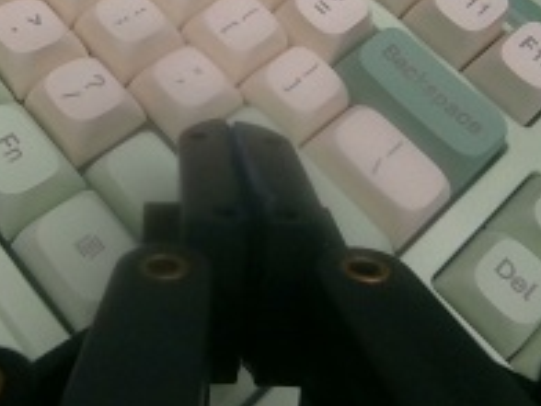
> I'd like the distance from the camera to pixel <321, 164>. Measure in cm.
12.1
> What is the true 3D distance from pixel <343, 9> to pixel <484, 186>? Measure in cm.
4.8
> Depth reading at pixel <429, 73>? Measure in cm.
13.2
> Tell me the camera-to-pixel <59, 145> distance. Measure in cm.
10.8
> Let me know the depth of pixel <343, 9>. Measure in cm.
13.3
